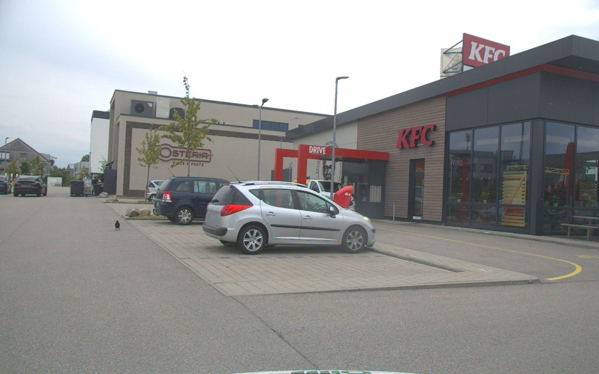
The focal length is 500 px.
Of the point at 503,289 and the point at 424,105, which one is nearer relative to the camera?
the point at 503,289

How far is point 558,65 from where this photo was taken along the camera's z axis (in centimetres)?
1839

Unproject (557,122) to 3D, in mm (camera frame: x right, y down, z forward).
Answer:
(9419, -2198, 18745)

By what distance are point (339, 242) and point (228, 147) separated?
37.8m

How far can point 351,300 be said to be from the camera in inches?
259

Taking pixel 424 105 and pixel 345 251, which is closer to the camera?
pixel 345 251

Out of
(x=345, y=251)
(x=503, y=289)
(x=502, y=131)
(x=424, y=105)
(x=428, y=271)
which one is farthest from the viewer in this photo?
(x=424, y=105)

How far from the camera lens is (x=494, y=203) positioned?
20.2 metres

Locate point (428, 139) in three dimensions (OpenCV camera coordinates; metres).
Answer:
(5.86, -2.01, 23.86)

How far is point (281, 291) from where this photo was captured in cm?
685

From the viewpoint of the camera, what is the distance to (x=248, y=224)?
10685 mm

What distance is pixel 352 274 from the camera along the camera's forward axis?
8.72 metres

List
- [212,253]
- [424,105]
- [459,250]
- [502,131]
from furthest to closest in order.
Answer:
[424,105]
[502,131]
[459,250]
[212,253]

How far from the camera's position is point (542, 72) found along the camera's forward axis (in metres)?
18.3

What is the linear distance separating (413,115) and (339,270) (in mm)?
17425

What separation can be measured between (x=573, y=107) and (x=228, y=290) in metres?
17.0

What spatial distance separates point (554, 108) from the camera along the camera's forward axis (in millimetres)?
18461

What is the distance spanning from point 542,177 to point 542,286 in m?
11.2

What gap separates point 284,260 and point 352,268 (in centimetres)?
146

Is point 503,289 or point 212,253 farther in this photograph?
point 212,253

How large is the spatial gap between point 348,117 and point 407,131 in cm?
617

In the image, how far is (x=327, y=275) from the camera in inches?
334

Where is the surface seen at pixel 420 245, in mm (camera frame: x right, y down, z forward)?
(3213, 1629, 14000)
